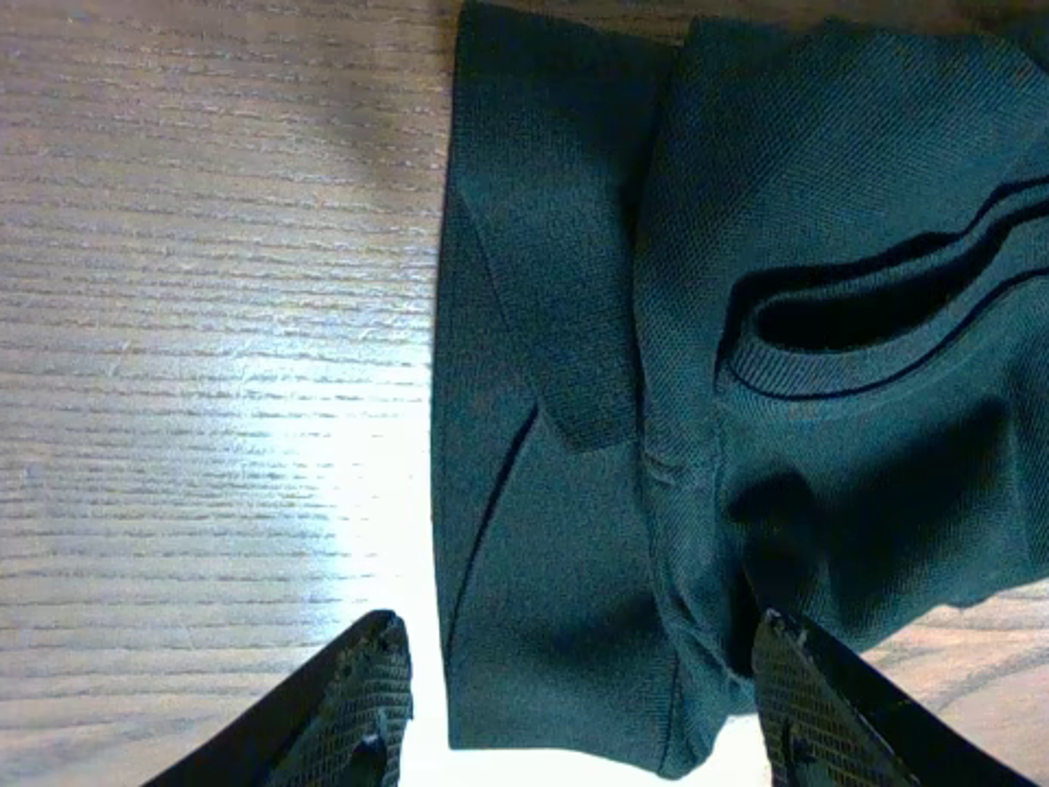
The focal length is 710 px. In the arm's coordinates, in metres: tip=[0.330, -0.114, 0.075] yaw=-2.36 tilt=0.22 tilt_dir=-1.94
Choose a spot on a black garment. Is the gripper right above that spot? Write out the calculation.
Black garment: at (857, 269)
Going straight down, the gripper lands at: (514, 419)
Error right in the picture ≈ 0.076 m
Error up in the picture ≈ 0.036 m
Picture right, in the arm's axes = (cos(yaw), sin(yaw)) = (cos(-2.36), sin(-2.36)) = (-0.710, -0.704)
Picture up, in the arm's axes = (-sin(yaw), cos(yaw)) = (0.704, -0.710)
Move = error right × picture right + error up × picture up = 0.076 × (-0.710, -0.704) + 0.036 × (0.704, -0.710) = (-0.029, -0.079) m
Goal = tip + move = (0.330, -0.114) + (-0.029, -0.079) = (0.301, -0.193) m
Length of the move = √((-0.029)² + (-0.079)²) = 0.084 m
Lined up (within 0.02 m)? 0.084 ≥ 0.02, so no
